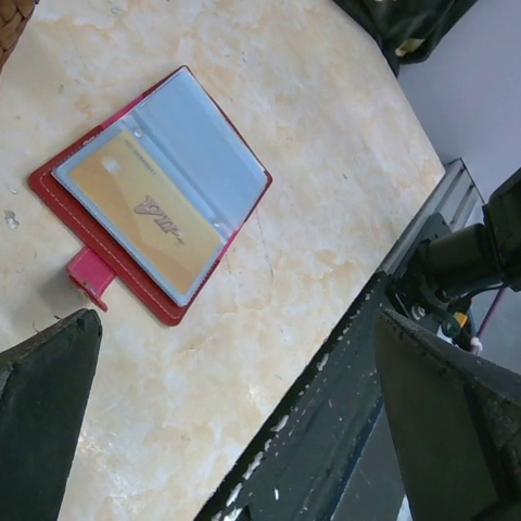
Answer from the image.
Work out how far the gold card located at column 119, row 178 is from the red card holder located at column 103, row 261. In cm, please. -> around 4.6 centimeters
Measure the gold card located at column 119, row 178 for me, longest side. In cm, please. -> around 8.6 centimeters
Find the depth of the gold card located at column 119, row 178. In cm, please. -> around 24.8 centimeters
